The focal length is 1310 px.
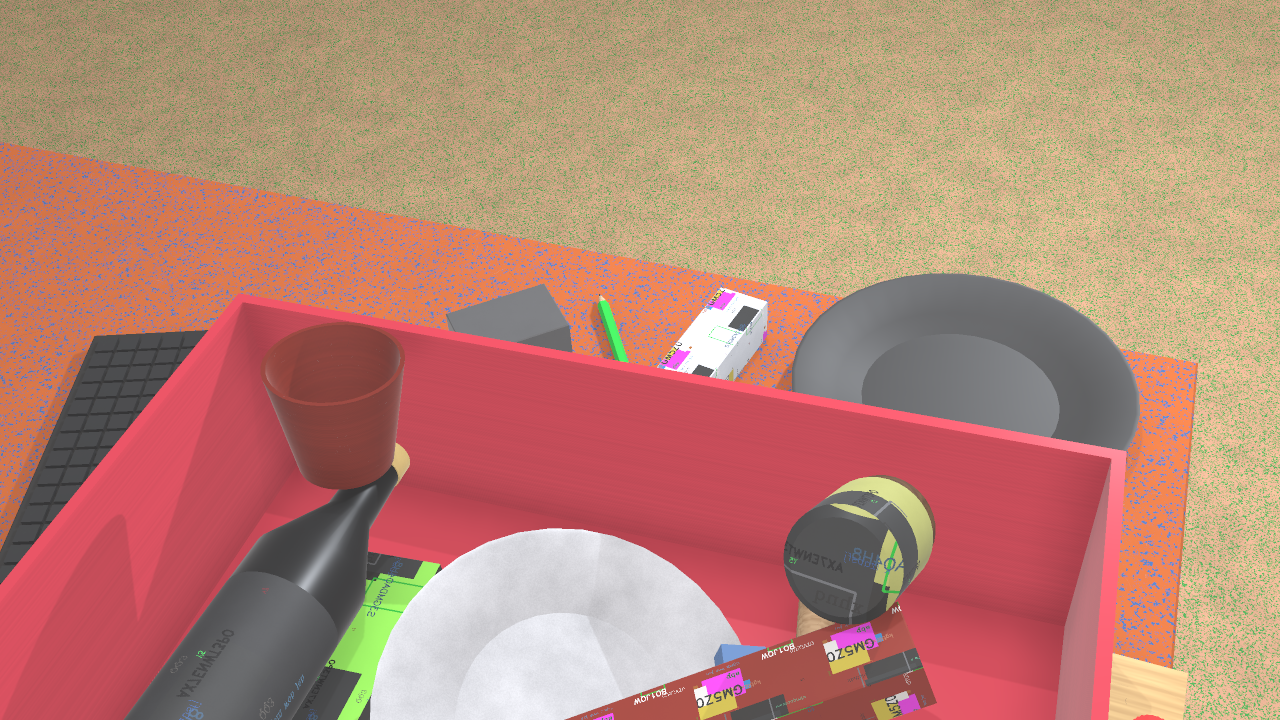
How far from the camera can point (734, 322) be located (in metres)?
1.068

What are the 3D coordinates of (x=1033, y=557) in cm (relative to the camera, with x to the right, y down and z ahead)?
(25.4, 12.8, 84.4)

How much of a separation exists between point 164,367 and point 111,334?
3.84 inches

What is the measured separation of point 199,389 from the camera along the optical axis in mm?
885

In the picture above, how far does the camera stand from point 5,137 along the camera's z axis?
255.0 cm

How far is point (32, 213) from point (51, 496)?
16.77 inches

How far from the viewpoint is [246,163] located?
2435mm

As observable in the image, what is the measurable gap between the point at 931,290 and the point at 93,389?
2.326 feet

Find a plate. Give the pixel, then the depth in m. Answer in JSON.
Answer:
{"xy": [972, 358], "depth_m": 1.072}

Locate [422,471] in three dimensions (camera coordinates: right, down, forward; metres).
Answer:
(-0.164, 0.084, 0.987)

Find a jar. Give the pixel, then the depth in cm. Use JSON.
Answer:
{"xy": [859, 549], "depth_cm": 70.0}

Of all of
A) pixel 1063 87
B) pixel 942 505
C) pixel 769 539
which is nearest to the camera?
pixel 942 505

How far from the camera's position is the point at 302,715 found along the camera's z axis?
776 millimetres

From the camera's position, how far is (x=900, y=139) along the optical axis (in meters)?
2.371

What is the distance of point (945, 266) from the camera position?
2.103 metres

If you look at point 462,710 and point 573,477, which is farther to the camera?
point 573,477

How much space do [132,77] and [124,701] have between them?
83.44 inches

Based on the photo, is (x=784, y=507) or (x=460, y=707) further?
(x=784, y=507)

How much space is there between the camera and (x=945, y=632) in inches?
34.71
